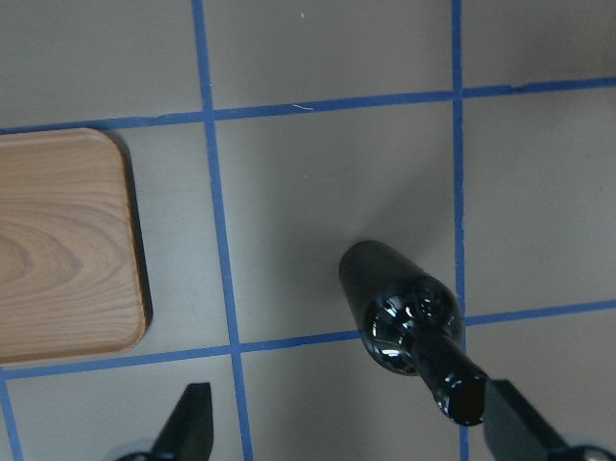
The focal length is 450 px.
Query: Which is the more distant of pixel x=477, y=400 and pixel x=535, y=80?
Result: Pixel x=535, y=80 is the more distant one.
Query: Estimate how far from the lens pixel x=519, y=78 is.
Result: The camera is 439 millimeters from pixel x=519, y=78.
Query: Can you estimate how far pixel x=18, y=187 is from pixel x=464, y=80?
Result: That's roughly 441 millimeters.
